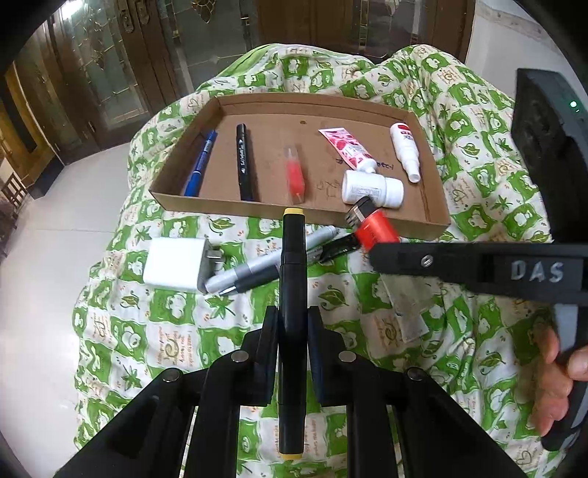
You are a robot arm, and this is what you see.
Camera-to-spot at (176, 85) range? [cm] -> 90.4
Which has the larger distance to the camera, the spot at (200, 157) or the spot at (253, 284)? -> spot at (200, 157)
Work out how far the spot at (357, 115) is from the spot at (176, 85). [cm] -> 123.9
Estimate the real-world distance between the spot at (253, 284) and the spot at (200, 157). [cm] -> 18.0
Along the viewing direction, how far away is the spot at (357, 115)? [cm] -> 28.1
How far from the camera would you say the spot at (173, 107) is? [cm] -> 28.0
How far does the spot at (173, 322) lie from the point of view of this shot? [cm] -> 16.7
